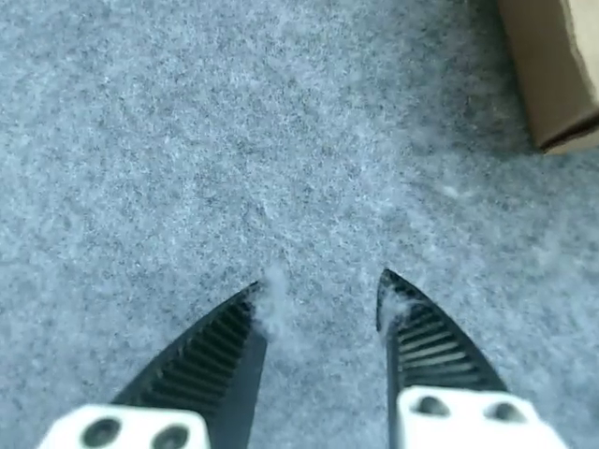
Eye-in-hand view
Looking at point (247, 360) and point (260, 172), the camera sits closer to point (247, 360).
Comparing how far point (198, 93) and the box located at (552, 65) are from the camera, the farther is point (198, 93).
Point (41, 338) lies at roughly 6.2 inches from the camera.
